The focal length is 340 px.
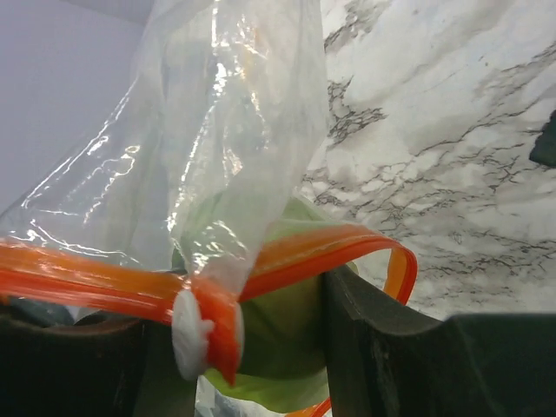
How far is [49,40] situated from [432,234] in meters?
0.77

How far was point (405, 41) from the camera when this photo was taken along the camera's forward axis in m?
0.28

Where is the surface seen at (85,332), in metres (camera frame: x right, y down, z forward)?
(-0.035, 0.022, 0.060)

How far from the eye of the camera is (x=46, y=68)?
64.6cm

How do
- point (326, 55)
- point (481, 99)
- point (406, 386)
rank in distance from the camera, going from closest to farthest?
1. point (406, 386)
2. point (481, 99)
3. point (326, 55)

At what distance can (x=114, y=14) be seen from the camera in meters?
0.71

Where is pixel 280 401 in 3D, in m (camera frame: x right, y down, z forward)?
(0.000, 0.067, 0.119)

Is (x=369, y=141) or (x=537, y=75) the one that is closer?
(x=537, y=75)

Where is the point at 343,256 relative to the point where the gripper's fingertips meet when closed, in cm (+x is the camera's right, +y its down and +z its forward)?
(2.7, -0.4, -3.6)

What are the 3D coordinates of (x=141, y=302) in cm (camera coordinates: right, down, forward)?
(-3.4, 2.2, 8.2)

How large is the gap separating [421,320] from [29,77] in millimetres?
796

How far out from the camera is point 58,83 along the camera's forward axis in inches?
25.87

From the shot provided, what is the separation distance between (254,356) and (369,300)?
0.143 feet

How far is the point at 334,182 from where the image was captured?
1.114ft

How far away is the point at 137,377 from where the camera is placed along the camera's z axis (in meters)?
0.06

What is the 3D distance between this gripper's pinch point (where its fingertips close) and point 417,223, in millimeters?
166

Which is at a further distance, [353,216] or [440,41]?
[353,216]

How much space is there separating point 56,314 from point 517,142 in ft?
0.83

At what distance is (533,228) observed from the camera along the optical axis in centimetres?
20.7

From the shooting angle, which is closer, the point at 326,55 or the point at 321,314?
the point at 321,314

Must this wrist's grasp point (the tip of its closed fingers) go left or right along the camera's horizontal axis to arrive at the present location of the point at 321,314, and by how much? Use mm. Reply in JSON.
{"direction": "right", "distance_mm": 20}

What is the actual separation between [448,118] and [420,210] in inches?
2.81

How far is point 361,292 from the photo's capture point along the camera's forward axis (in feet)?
0.30

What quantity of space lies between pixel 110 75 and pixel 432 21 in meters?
0.67

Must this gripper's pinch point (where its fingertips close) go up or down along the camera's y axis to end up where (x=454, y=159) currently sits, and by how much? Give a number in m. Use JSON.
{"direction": "up", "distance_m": 0.056}

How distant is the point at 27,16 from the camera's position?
629 mm

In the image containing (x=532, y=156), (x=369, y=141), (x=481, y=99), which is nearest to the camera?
(x=532, y=156)
